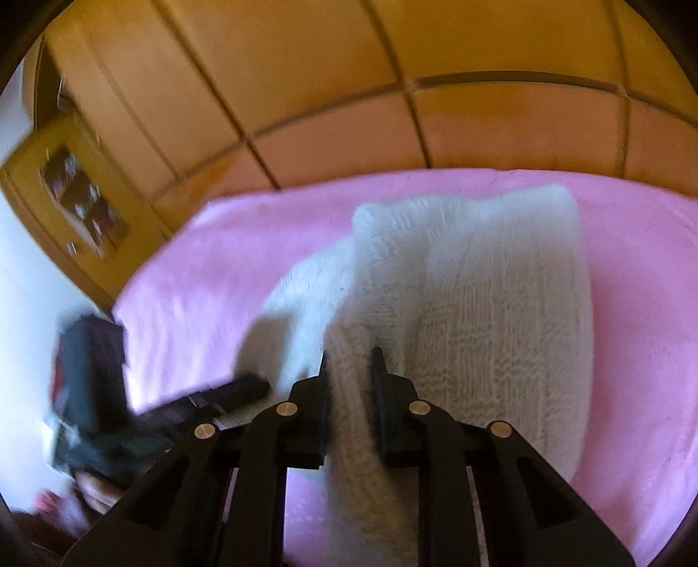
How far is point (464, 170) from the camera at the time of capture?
361mm

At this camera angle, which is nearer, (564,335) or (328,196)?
(564,335)

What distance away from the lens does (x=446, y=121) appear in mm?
359

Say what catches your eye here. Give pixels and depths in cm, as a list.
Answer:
- sweater [502, 305]: 16.9 cm
- wooden headboard [349, 109]: 39.1 cm

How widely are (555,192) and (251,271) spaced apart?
43.6 centimetres

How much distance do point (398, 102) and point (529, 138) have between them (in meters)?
0.231

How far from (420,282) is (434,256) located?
0.030 meters

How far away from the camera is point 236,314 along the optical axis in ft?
1.268

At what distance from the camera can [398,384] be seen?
10.1 centimetres

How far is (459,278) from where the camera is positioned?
0.192m

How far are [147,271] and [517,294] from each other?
92.4 centimetres

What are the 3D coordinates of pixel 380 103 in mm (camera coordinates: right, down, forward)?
(54, -321, 365)

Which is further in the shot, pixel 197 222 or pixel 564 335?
pixel 197 222

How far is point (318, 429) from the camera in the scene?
0.261 ft

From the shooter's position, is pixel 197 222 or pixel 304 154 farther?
pixel 197 222

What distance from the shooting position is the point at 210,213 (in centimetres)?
69.3

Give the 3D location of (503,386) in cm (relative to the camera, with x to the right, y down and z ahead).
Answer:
(9.8, 5.7, 14.3)

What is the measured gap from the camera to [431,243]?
0.216 meters
